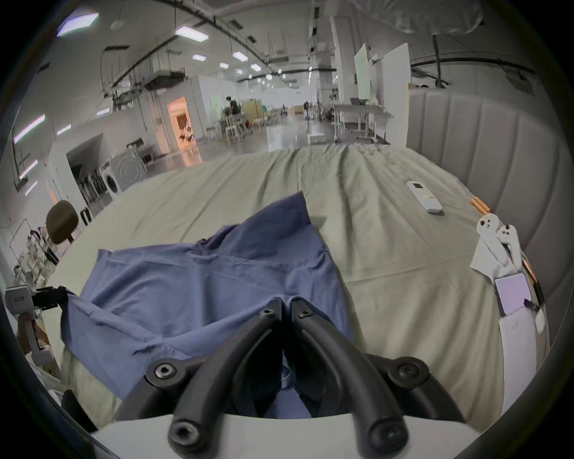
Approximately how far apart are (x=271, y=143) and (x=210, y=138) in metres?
3.59

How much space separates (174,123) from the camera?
17.191ft

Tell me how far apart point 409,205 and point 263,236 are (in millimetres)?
341

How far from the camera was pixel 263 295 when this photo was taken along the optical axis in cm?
21.3

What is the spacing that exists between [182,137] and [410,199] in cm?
812.3

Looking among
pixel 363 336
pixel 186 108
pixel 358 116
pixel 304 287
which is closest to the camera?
pixel 363 336

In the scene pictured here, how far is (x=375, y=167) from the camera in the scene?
51.7 cm

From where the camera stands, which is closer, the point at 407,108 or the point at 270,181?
the point at 270,181

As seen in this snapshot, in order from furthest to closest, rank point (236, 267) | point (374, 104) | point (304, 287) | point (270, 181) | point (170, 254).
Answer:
point (374, 104), point (270, 181), point (170, 254), point (236, 267), point (304, 287)

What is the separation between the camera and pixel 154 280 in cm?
24.2

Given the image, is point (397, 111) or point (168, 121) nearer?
point (397, 111)

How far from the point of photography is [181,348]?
0.14 m

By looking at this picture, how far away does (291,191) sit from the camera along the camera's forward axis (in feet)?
1.44

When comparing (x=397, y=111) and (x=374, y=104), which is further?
(x=374, y=104)

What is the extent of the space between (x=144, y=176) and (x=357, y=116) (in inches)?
208.61

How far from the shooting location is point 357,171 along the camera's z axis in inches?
19.65

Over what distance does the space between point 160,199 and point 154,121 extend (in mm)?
7859

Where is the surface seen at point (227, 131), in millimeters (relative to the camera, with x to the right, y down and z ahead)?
(-1551, -2573, 3796)

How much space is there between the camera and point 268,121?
19.933 ft

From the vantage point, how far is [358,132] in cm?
360.6

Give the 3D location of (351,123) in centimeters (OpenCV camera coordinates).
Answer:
(194.1, -321.3, 428.0)

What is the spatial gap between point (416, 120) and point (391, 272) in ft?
2.77

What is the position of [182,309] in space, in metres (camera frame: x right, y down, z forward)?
(-0.157, 0.120, 0.205)
